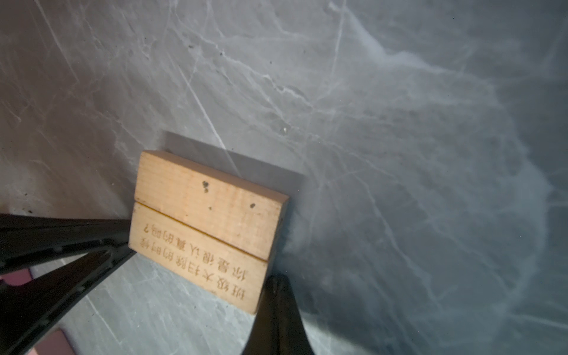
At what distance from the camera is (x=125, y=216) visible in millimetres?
125

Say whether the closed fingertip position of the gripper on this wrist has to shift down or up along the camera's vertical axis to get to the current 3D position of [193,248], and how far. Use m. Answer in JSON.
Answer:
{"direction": "up", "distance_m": 0.017}

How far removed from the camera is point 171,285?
11.9cm

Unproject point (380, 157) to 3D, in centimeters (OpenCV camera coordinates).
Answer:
(4.2, -0.6, 8.1)

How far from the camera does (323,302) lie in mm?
93

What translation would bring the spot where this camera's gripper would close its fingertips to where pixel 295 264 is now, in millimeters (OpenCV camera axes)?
(10, -9, 1)

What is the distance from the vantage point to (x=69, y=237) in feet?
0.298

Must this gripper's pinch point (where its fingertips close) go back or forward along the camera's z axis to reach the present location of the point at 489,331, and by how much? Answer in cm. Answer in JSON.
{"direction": "back", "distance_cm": 1.9}

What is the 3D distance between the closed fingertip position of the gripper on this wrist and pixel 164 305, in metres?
0.078

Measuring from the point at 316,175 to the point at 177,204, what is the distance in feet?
0.217

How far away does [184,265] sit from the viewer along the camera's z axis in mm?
95

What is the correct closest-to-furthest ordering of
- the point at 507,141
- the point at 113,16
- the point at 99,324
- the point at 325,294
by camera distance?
the point at 507,141
the point at 325,294
the point at 113,16
the point at 99,324

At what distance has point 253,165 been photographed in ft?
0.317

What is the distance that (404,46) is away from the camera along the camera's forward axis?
75mm

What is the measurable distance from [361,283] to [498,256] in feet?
0.162

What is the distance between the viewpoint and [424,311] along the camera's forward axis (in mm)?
81

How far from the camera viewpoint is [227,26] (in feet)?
0.311

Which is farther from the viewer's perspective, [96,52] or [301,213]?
[96,52]

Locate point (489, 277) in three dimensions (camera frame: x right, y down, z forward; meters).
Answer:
(0.079, 0.037, 0.074)

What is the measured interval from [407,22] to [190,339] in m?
0.182

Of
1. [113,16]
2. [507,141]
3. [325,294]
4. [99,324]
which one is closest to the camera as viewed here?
[507,141]

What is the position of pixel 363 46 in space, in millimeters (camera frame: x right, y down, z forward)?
(34, -47, 79)

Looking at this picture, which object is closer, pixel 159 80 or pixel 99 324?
pixel 159 80

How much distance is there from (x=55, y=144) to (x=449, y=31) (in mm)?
228

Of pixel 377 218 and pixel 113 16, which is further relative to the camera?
pixel 113 16

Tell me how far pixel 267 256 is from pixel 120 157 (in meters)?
0.108

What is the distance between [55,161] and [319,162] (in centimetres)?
18.2
